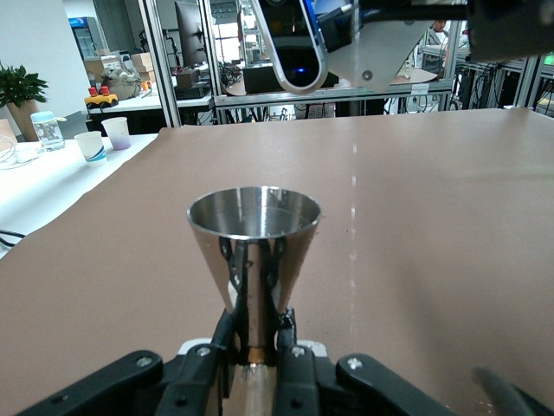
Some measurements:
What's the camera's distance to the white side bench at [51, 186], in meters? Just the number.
0.810
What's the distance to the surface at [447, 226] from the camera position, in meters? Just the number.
0.512
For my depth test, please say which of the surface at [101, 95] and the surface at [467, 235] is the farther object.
surface at [101, 95]
